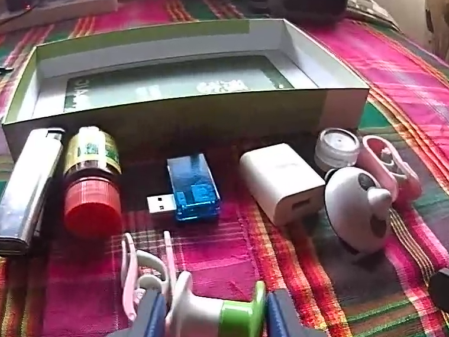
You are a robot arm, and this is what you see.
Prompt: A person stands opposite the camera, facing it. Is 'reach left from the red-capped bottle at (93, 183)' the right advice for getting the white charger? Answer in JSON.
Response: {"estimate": "yes"}

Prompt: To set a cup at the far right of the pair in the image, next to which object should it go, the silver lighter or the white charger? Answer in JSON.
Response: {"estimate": "the white charger"}

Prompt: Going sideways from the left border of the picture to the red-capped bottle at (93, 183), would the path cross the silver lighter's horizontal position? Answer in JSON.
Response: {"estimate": "yes"}

